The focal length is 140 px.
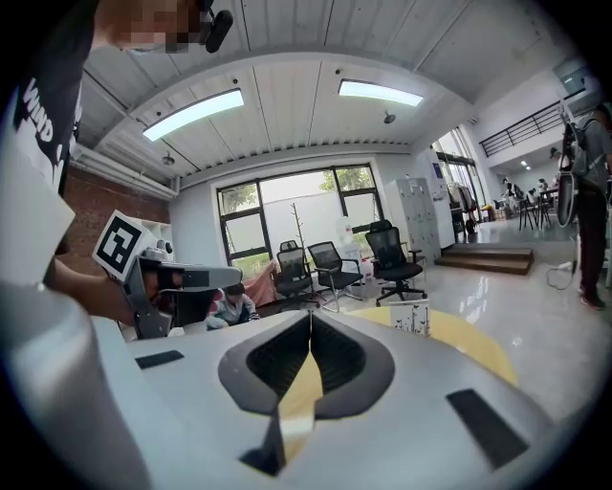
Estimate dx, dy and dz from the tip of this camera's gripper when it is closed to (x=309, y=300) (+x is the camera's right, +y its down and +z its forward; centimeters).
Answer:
(-1.5, 94.6, 220.9)

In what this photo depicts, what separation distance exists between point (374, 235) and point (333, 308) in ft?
4.117

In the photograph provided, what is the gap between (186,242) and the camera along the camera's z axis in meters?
2.448

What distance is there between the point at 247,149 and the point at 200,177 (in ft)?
3.850

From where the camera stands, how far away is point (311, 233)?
299.9 centimetres

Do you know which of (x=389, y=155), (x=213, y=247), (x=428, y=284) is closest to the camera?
(x=428, y=284)

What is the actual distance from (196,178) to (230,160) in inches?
33.22

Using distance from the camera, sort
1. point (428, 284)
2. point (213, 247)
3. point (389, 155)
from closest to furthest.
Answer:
1. point (428, 284)
2. point (213, 247)
3. point (389, 155)

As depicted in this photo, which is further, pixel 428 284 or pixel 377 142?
pixel 377 142

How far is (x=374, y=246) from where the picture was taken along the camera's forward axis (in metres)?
2.041

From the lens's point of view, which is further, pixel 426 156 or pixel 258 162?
pixel 426 156

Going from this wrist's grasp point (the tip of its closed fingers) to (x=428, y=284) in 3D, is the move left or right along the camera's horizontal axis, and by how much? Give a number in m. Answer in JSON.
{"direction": "right", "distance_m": 1.834}

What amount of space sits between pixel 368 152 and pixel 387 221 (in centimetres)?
187.6

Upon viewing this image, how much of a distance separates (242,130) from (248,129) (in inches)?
3.63

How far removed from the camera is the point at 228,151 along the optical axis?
218.5cm

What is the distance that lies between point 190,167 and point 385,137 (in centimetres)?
411.8

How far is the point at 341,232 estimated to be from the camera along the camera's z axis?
8.080 feet

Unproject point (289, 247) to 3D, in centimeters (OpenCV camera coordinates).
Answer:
(-39.9, 12.8, 266.7)

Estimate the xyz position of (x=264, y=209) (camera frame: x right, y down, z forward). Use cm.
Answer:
(-97.8, -66.6, 293.5)

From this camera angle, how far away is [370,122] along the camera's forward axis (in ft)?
6.871

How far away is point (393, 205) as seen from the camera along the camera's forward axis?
2.670m

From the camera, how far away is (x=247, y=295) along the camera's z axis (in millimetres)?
1876

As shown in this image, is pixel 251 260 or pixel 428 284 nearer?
pixel 428 284

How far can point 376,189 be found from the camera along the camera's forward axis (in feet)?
10.354

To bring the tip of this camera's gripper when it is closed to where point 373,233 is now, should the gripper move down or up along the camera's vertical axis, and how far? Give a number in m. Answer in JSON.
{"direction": "up", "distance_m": 0.152}

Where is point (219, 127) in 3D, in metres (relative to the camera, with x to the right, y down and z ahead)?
(-1.332, -1.648, 1.578)

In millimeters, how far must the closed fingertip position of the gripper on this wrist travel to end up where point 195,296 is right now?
165
